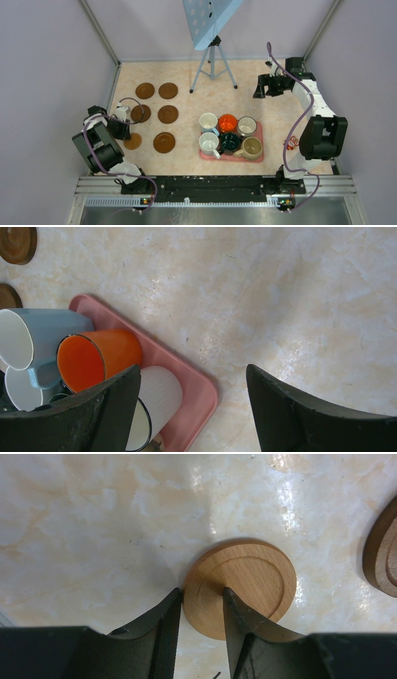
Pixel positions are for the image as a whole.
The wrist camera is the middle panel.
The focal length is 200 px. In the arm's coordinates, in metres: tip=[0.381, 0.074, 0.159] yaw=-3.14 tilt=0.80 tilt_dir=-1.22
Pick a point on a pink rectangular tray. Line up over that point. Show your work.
Pink rectangular tray: pixel (196, 391)
Where the gripper would land: (228, 343)
Offset right in the image ~ -0.046 m
Offset up in the image ~ -0.077 m
Image right, in the arm's axes = (cos(yaw), sin(yaw)) = (cos(-3.14), sin(-3.14)) = (-1.000, -0.002)
Image up, in the arm's axes = (-sin(yaw), cos(yaw)) = (0.002, -1.000)
Move = offset right * image right + offset up * image up = -0.046 * (-1.000, -0.002) + (-0.077) * (0.002, -1.000) = (0.046, 0.077) m
Target = tip + move = (0.381, 0.074) + (0.046, 0.077) = (0.427, 0.151) m
Distance to move = sqrt(0.046**2 + 0.077**2) = 0.090 m
Lined up before the move (within 0.02 m)? 0.090 >= 0.02, so no
